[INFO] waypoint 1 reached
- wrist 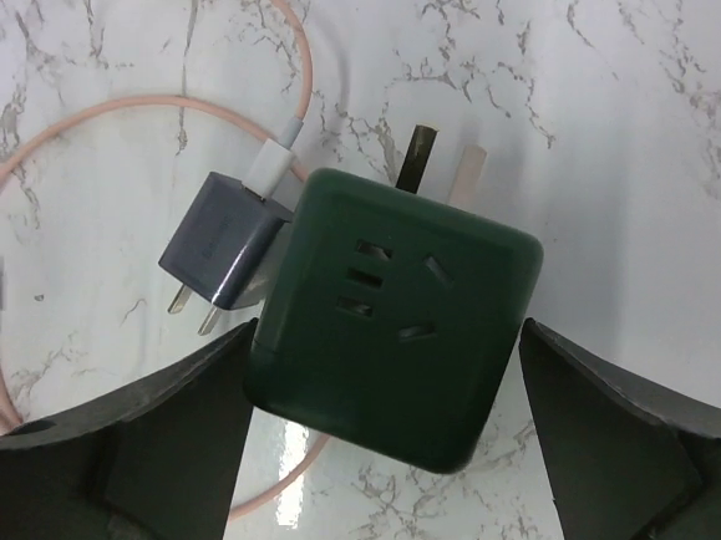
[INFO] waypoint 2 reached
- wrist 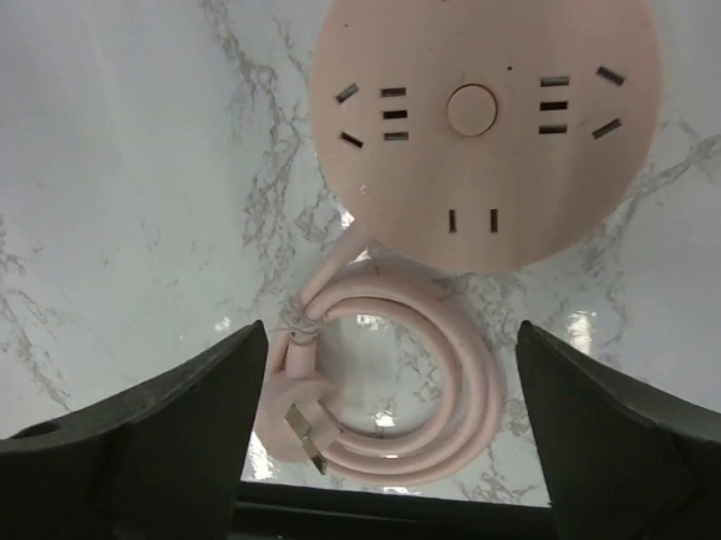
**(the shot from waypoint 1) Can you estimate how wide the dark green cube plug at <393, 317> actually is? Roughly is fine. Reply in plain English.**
The dark green cube plug at <393, 317> has a width of 5 centimeters.

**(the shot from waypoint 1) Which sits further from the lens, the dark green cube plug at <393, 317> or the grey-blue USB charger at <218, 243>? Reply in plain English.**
Between the grey-blue USB charger at <218, 243> and the dark green cube plug at <393, 317>, the one lying at greater depth is the grey-blue USB charger.

